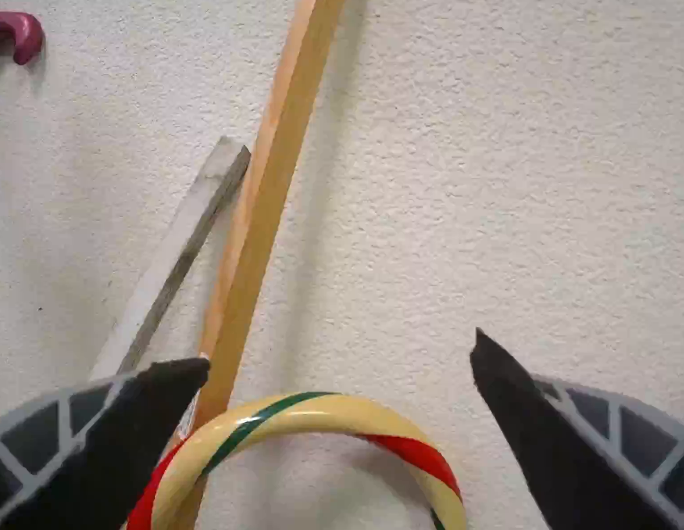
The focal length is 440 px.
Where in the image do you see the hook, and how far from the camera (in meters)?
(291,419), 0.224 meters

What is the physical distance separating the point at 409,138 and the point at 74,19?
30.2cm

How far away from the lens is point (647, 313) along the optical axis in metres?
0.229

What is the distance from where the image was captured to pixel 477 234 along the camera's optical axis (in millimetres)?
252

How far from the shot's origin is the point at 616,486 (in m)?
0.064

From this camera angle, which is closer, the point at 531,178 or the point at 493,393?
the point at 493,393

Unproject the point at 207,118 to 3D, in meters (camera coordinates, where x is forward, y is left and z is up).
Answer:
(0.295, 0.094, 0.102)

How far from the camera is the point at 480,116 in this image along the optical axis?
24.6 centimetres

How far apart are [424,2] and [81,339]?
1.167ft

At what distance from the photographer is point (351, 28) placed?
262 millimetres

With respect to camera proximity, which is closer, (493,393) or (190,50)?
(493,393)

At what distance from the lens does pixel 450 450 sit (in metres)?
0.265

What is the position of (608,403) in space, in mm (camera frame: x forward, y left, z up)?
(78, -51, -27)

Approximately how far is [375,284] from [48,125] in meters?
0.306

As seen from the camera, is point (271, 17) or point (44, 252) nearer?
point (271, 17)

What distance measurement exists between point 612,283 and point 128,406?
0.245 meters

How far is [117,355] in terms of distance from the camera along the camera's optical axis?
0.252 meters

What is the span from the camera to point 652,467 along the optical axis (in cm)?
6.4
